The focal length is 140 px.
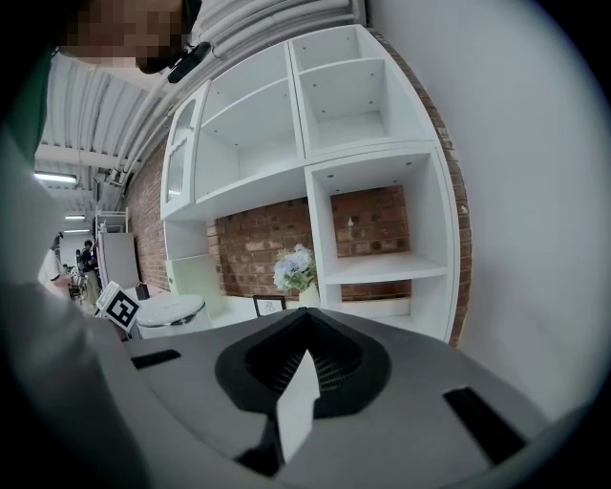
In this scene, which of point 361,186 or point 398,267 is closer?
point 398,267

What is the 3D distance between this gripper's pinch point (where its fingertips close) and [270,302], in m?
0.569

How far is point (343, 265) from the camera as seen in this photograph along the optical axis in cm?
39.3

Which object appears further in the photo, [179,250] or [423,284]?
[179,250]

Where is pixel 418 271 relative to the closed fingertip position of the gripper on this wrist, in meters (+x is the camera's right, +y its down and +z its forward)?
(0.226, 0.011, 0.136)

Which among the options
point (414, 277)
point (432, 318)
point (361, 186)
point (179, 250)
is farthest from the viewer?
point (179, 250)

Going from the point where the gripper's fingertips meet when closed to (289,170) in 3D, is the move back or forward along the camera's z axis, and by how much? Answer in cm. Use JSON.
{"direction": "forward", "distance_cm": 21.2}

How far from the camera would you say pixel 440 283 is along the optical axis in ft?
0.817

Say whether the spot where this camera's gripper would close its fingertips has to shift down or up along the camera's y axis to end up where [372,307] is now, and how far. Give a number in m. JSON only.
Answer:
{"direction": "down", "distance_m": 0.205}

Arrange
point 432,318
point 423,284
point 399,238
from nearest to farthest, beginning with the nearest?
point 432,318 < point 423,284 < point 399,238

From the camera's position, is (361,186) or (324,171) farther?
(361,186)

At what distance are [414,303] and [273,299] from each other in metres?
0.552

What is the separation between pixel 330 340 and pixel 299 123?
41.2 cm

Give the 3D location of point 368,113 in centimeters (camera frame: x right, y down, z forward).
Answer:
(25.1, -52.2, 45.8)

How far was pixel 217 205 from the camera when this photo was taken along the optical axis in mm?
497

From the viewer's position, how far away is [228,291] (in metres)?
0.813

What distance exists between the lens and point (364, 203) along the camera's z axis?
0.556 m

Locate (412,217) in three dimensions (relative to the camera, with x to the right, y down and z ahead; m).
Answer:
(0.318, -0.067, 0.382)

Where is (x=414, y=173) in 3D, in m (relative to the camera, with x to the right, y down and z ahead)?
(0.282, -0.174, 0.312)

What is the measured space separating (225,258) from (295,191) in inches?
24.45

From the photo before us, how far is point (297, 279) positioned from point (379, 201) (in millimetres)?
436

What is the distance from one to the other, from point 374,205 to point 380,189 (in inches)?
2.80

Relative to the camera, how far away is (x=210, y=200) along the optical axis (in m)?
0.414

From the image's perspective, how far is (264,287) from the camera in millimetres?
727

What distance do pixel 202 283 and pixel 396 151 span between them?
0.896 m

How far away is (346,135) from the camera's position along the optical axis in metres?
0.497

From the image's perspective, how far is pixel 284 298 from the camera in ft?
2.086
